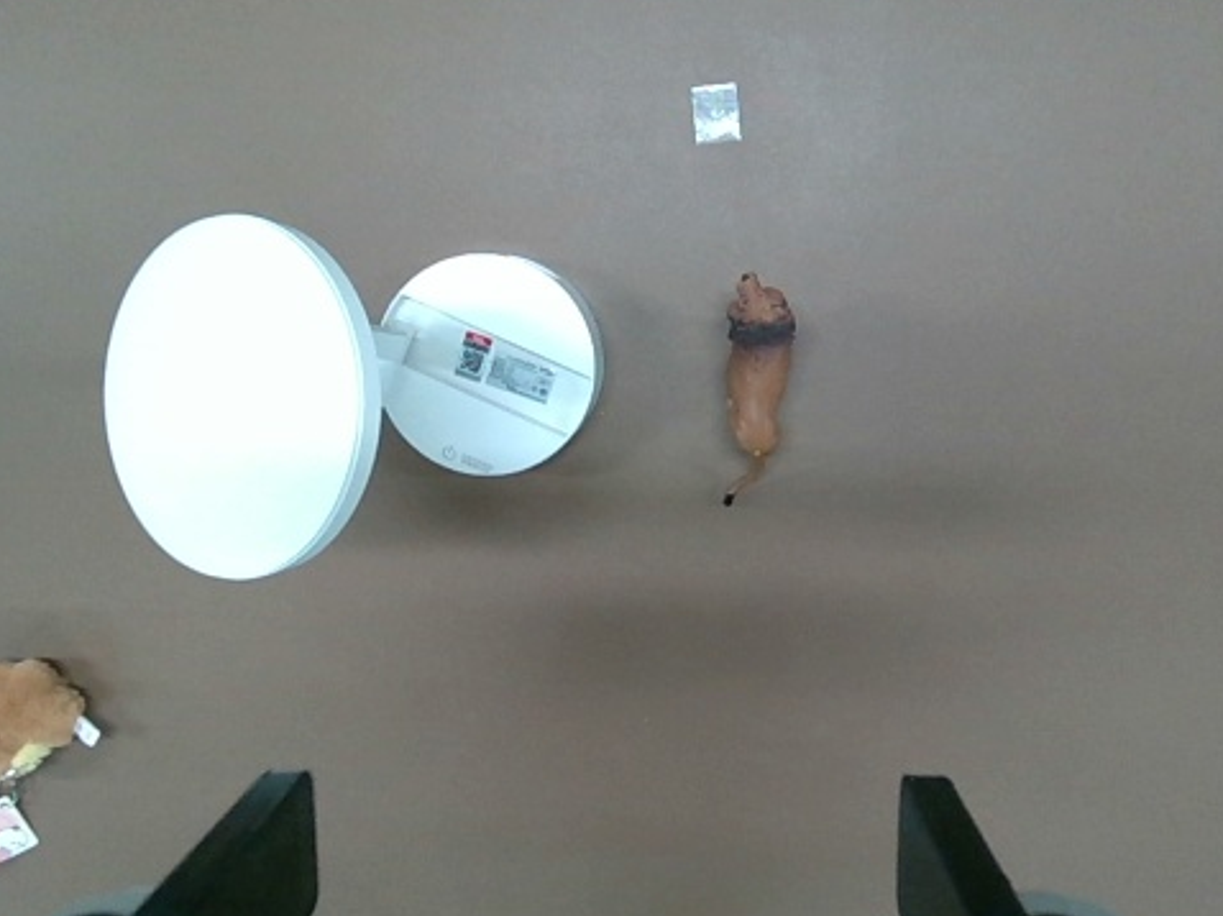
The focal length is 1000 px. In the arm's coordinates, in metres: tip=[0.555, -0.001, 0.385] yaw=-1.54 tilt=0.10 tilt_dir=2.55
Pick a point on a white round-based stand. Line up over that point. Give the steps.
White round-based stand: pixel (252, 374)
Spot straight below the gripper: (696, 414)
Error right in the picture ≈ -0.132 m
Error up in the picture ≈ 0.054 m
Picture right, in the arm's axes = (cos(yaw), sin(yaw)) = (cos(-1.54), sin(-1.54)) = (0.031, -1.000)
Picture up, in the arm's axes = (-sin(yaw), cos(yaw)) = (1.000, 0.031)
Move = error right * picture right + error up * picture up = -0.132 * (0.031, -1.000) + 0.054 * (1.000, 0.031) = (0.050, 0.134) m
Target = tip + move = (0.555, -0.001) + (0.050, 0.134) = (0.605, 0.133) m
Distance to move = sqrt(0.050^2 + 0.134^2) = 0.143 m
Lined up before the move (within 0.02 m)? 0.143 >= 0.02, so no
